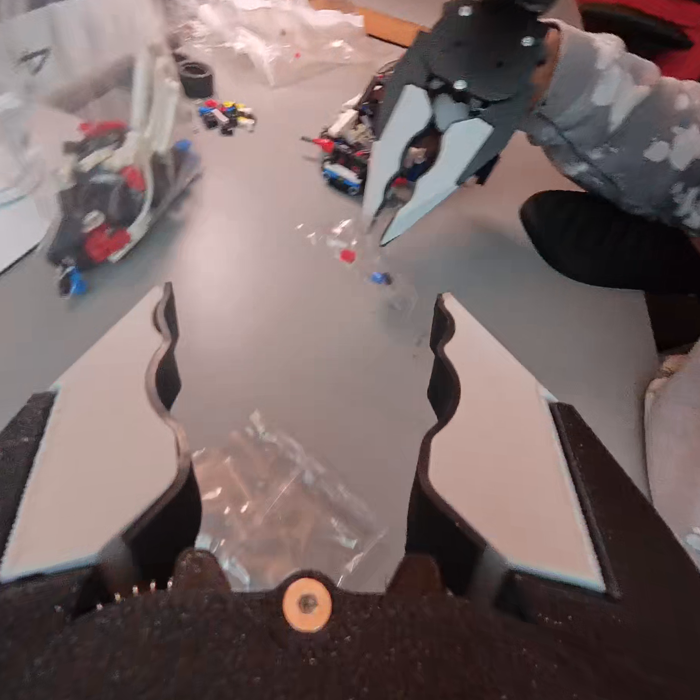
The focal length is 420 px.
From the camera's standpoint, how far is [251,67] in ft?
1.695

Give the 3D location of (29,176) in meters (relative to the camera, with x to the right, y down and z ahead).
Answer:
(-0.179, -0.097, 0.213)

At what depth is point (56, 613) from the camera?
5.2 centimetres

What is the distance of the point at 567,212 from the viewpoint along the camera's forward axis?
17.42 inches

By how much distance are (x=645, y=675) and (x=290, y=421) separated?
0.730 ft

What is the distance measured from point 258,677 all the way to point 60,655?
0.022 m

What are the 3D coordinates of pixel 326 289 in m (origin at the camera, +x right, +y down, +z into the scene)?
(-0.023, -0.050, 0.335)

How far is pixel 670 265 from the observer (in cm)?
42.9

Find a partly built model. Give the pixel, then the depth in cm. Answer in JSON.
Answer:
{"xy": [345, 155], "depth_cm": 39.3}

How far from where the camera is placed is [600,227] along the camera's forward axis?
1.445ft

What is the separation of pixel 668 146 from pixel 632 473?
0.907 ft

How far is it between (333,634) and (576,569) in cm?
3.6

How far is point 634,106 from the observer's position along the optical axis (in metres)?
0.357

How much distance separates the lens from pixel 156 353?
3.80 inches

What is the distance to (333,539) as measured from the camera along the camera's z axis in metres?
0.234

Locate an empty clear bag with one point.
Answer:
(284, 499)
